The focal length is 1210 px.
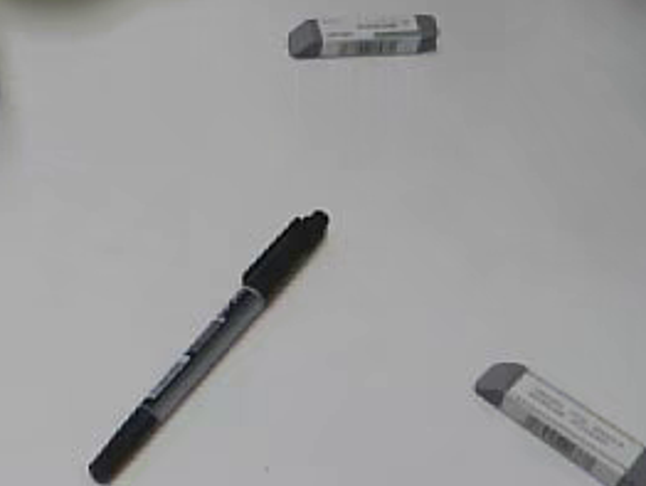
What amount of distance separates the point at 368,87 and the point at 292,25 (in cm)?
5.0

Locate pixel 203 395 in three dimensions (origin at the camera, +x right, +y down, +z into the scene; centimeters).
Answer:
(-4.1, 5.2, 41.2)

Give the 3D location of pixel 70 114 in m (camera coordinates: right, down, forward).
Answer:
(-0.104, -0.053, 0.494)

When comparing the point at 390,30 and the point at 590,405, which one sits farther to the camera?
the point at 390,30

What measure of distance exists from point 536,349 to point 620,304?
4.1 cm

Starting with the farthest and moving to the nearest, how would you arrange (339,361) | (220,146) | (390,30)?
(390,30)
(220,146)
(339,361)

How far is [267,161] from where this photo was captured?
19.32 inches

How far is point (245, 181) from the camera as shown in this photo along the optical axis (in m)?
0.48

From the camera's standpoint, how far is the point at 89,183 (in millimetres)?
470

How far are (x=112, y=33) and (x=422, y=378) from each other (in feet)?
0.70

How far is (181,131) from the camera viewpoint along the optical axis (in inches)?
19.51

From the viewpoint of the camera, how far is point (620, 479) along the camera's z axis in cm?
40.7

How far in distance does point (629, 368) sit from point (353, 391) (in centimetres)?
10.1

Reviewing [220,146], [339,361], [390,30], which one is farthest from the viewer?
[390,30]

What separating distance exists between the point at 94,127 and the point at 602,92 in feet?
0.72

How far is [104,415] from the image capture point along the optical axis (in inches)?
15.80

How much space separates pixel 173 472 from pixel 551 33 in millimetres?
287

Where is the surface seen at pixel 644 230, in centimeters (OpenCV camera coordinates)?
(12.5, -0.4, 49.3)

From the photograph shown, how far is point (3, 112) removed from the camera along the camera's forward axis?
48.9cm

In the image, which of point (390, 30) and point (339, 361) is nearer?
point (339, 361)

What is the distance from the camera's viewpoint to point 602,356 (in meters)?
0.45

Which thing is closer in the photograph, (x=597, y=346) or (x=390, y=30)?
(x=597, y=346)

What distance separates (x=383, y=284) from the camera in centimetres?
45.7
